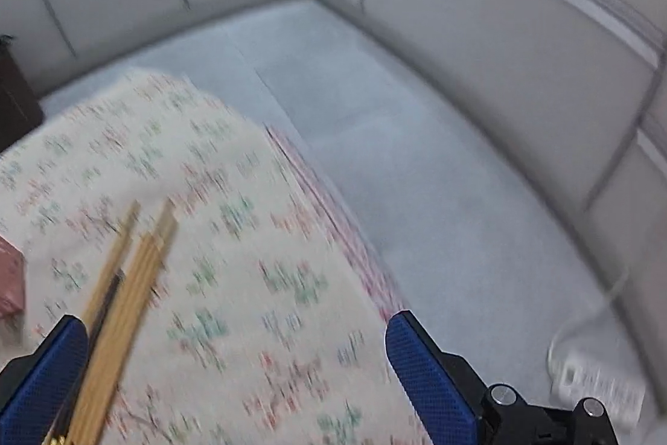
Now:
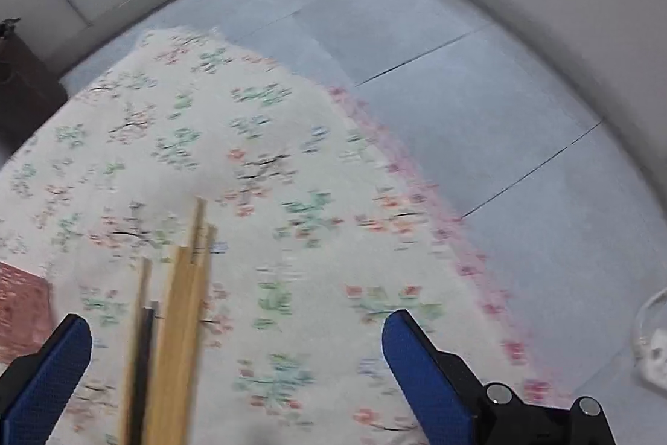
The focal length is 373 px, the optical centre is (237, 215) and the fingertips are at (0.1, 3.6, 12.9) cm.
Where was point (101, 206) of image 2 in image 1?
[77, 200]
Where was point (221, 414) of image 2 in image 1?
[154, 356]
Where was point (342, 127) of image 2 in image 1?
[271, 155]
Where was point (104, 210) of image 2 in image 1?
[80, 203]
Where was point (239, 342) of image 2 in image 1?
[174, 303]
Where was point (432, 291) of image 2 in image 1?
[322, 271]
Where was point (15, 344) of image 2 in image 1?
out of view
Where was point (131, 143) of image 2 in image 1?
[107, 154]
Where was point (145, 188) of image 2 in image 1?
[115, 189]
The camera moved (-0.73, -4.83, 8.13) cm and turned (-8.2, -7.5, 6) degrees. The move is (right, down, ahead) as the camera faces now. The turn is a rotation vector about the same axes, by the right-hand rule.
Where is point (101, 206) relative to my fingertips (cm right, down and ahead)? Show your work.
Same point in image 1: (77, 200)
Lens distortion: small
Without the rotation = (77, 200) rotated by (8.2, 7.5, -6) degrees = (127, 162)
Shift in y = 162 − 206 = -44 px
Pixels from centre = 162 − 215 = -53 px
Depth = (focal length × move down − pixels from centre × move ahead) / shift = (373 × (-4.83) − (-53) × 8.13) / (-44) = (-1801.59 − (-430.89)) / (-44) = -1370.7 / (-44) = 31.2 cm
Right of the camera ≈ -11.9 cm
Down from the camera ≈ -0.7 cm
Offset = (right, down, depth) − fingertips = (-11.9, -0.7, 31.2) − (0.1, 3.6, 12.9) = (-12.0, -4.3, 18.3) cm
Would closing now pinch that exact spot? no
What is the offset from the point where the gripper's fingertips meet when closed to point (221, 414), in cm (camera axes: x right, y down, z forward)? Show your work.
Same point in image 1: (154, 356)
Lens distortion: too large to triangulate
Depth by eye ≈ 20.6 cm
Right of the camera ≈ -1.0 cm
Down from the camera ≈ 12.3 cm
Offset = (right, down, depth) − fingertips = (-1.0, 12.3, 20.6) − (0.1, 3.6, 12.9) = (-1.1, 8.7, 7.7) cm
Would closing now pinch that exact spot? no
